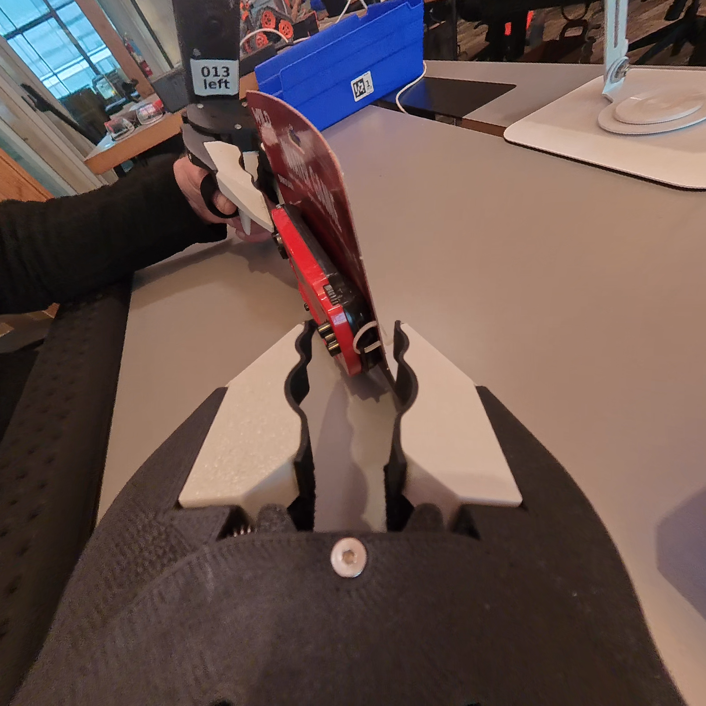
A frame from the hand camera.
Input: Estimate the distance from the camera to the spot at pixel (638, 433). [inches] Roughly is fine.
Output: 6
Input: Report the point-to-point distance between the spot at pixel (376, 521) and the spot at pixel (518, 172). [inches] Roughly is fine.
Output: 13
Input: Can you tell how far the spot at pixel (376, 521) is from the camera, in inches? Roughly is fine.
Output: 6
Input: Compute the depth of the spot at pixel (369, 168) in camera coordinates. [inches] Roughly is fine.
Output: 16
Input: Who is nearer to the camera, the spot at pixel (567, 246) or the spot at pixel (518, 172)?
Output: spot at pixel (567, 246)
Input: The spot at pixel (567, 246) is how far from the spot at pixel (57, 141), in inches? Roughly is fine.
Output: 225
